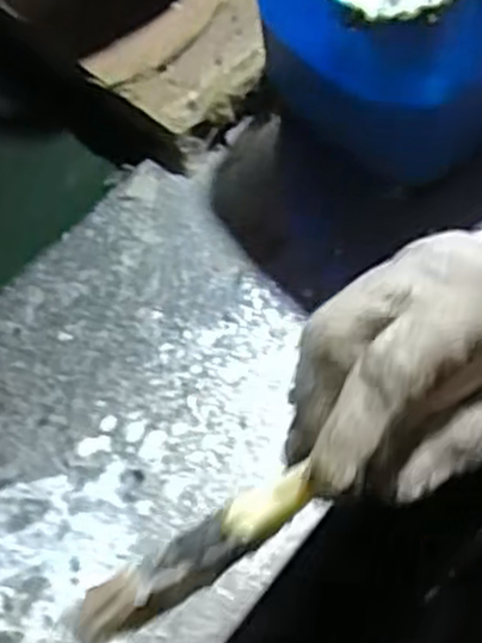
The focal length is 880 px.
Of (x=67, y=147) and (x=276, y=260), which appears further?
(x=67, y=147)

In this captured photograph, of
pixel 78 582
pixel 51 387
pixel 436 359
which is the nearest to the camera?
pixel 436 359

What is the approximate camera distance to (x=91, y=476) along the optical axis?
42.9 centimetres

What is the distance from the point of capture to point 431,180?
0.491 metres

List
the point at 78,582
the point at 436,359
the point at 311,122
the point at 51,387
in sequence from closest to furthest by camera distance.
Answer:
the point at 436,359 → the point at 78,582 → the point at 51,387 → the point at 311,122

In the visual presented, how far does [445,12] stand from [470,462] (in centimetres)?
21.2

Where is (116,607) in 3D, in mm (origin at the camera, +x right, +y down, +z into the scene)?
(-39, 89, 288)

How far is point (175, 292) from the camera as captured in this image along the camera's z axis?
477 mm

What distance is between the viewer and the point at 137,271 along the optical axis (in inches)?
19.30

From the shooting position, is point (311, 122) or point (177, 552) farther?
point (311, 122)

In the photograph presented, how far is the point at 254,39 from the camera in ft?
1.781

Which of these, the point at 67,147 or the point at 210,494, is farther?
the point at 67,147

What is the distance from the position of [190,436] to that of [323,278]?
11.2cm

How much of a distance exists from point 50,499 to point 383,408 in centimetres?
21.3

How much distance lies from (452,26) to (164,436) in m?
0.238

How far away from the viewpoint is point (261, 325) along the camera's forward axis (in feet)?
1.513

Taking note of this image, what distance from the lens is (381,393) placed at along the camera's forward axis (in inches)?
10.58

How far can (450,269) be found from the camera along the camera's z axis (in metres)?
0.288

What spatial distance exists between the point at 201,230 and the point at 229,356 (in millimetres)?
83

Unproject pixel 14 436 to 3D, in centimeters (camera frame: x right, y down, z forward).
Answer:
(-11.0, 5.5, 44.6)

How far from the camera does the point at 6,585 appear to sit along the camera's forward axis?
1.332 ft

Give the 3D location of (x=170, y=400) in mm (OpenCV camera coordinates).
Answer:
(-35, 39, 445)

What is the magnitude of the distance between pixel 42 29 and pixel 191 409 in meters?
0.297
